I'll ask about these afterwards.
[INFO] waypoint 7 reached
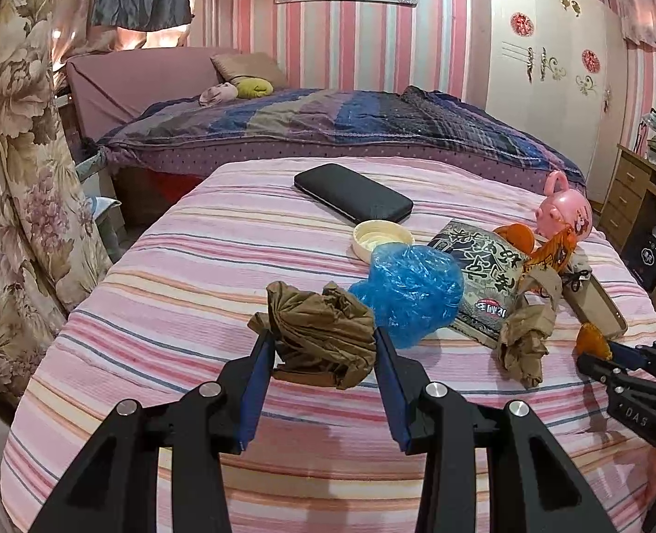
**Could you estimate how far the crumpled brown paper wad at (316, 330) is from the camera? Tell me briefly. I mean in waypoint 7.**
About 10 cm from the camera.

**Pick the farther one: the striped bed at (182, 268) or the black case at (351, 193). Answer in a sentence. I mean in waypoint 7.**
The black case is more distant.

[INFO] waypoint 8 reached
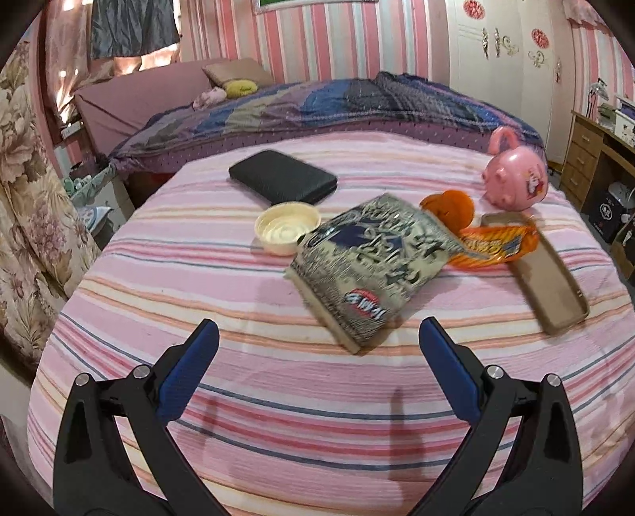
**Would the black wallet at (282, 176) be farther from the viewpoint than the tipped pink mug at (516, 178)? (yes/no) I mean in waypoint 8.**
yes

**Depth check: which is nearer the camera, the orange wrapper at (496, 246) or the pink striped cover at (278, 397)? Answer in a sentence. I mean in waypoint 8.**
The pink striped cover is closer to the camera.

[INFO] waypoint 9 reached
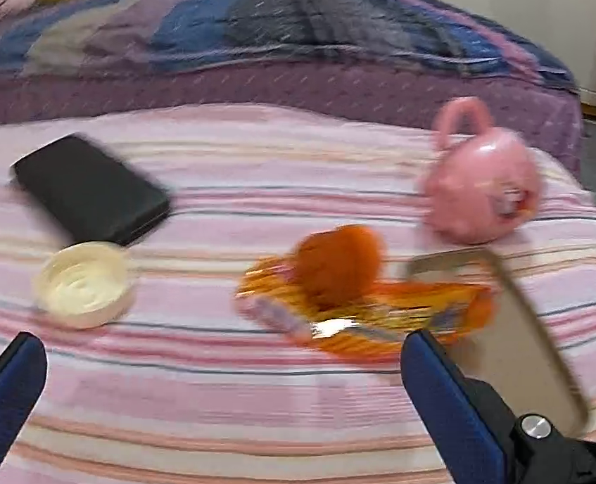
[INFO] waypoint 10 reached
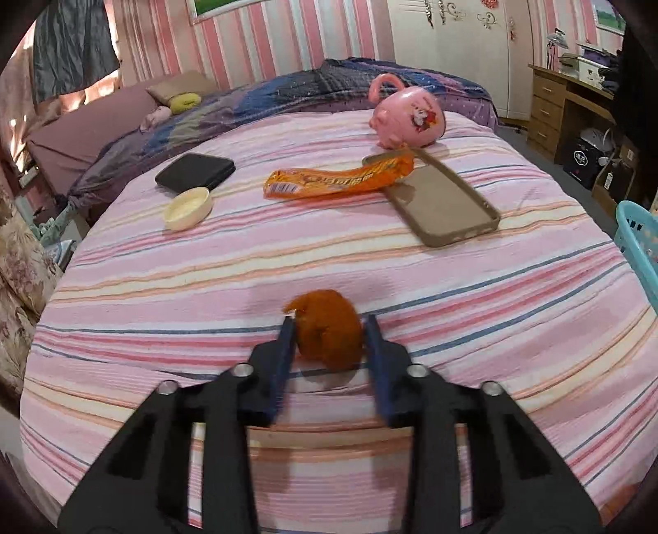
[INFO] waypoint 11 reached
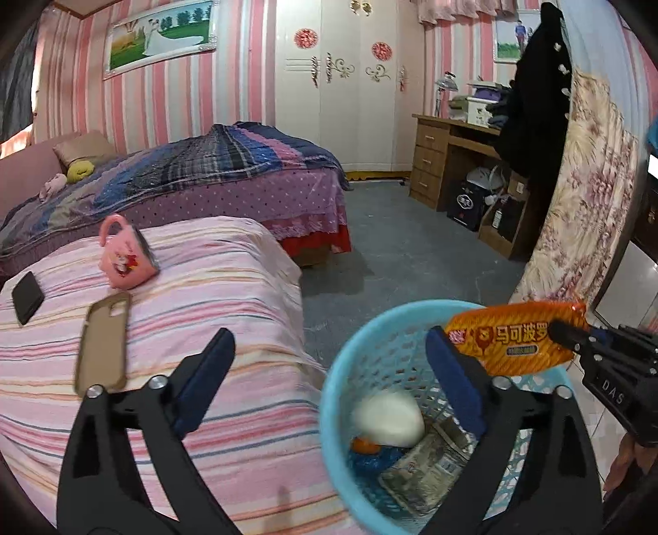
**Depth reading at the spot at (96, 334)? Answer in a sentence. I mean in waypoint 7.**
That's 17 cm.

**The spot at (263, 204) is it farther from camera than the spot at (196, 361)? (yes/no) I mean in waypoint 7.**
yes

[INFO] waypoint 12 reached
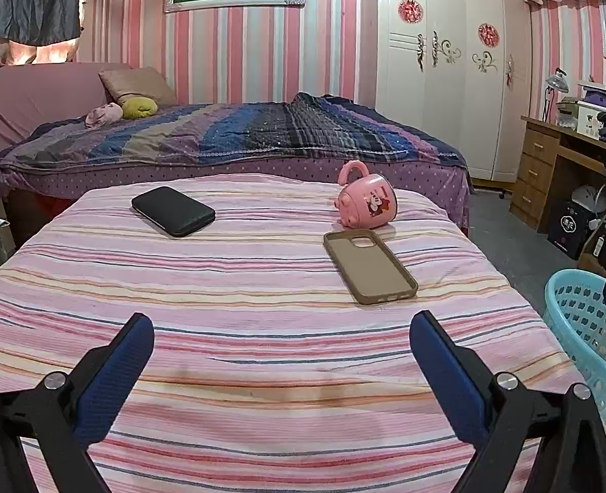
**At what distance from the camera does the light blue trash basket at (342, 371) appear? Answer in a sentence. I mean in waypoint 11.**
The depth is 18 cm.

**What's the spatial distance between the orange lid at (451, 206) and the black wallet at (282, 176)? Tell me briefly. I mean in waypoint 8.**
Estimated: 20 cm.

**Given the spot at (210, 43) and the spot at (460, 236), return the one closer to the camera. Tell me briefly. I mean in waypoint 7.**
Should be the spot at (460, 236).

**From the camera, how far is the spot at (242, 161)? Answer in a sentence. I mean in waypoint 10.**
It's roughly 32 cm from the lens.

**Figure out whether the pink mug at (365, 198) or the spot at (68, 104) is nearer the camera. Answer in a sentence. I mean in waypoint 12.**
The pink mug at (365, 198) is nearer.

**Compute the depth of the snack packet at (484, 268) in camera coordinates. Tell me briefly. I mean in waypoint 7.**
Close to 22 cm.

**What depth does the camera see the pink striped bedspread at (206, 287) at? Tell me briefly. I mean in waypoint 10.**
Approximately 17 cm.

